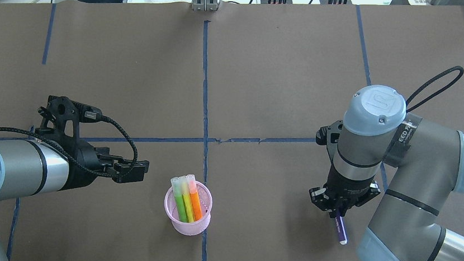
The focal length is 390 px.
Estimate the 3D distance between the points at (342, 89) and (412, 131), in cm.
43.8
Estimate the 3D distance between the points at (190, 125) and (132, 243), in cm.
30.0
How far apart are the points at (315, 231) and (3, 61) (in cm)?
85.1
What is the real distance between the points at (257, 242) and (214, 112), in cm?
32.3
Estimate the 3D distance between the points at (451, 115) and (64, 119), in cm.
87.0
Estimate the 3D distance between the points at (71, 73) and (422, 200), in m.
0.820
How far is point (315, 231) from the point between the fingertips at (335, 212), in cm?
5.9
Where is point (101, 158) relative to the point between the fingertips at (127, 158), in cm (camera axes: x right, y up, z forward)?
-2.1, -0.7, -9.2
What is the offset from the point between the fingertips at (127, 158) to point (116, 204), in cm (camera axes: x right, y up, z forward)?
-5.2, -9.0, 12.4
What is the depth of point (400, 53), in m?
0.987
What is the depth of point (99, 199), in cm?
84.9
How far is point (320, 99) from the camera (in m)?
0.938
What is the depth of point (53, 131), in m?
0.551
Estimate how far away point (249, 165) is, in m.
0.884
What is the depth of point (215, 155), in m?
0.886
